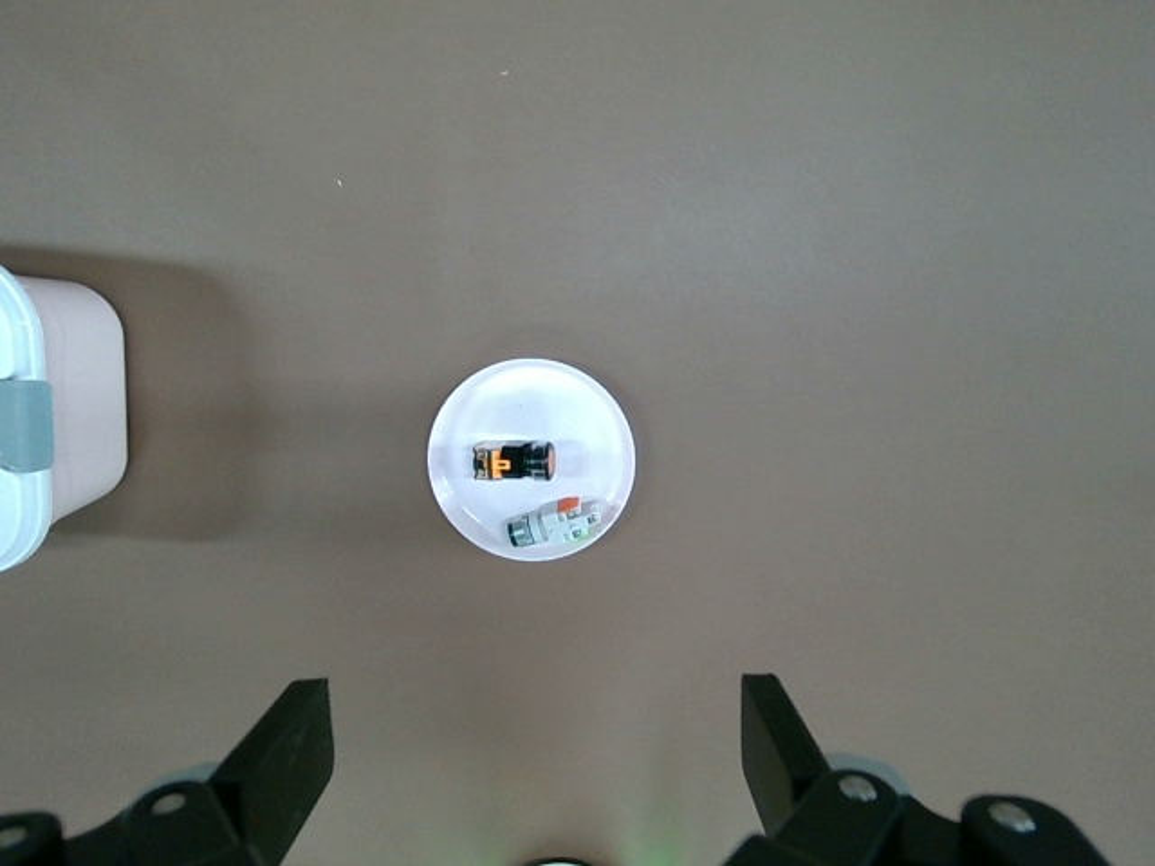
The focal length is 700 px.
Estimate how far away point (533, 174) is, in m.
0.594
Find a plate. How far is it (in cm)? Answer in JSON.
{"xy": [527, 397], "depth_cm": 62.5}
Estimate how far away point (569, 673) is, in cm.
67.8
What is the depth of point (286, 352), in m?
0.625
